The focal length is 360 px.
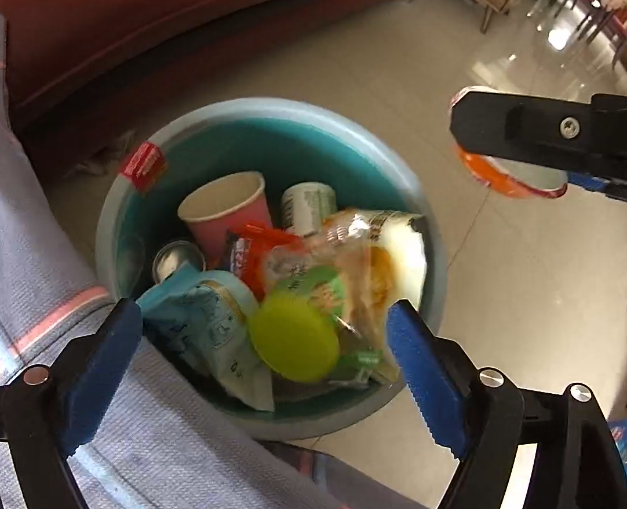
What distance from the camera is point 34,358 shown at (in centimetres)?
10.4

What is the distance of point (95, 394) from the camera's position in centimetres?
7.0

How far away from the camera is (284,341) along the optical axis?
0.664 feet

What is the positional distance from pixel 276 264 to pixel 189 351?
78mm

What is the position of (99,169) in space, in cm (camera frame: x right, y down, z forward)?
(-41.9, -16.2, 59.7)

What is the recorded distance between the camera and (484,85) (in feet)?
3.695

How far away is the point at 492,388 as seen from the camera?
72mm

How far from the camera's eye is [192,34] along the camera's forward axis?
44.6cm

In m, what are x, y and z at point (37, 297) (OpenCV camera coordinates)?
(-0.109, 0.021, 0.112)

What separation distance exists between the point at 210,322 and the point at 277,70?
800 millimetres

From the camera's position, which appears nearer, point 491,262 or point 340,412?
point 340,412

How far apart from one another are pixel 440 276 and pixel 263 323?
12.6cm

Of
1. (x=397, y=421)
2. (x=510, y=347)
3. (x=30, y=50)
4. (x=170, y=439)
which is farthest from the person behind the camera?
(x=510, y=347)

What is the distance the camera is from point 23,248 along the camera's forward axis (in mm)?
115

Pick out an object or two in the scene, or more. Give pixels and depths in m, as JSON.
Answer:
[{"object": "teal bin", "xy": [432, 234], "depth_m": 0.248}, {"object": "green lid", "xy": [293, 336], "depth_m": 0.200}]

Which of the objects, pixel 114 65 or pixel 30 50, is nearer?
pixel 30 50

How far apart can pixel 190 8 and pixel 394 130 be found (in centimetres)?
62.3

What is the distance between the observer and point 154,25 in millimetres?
356
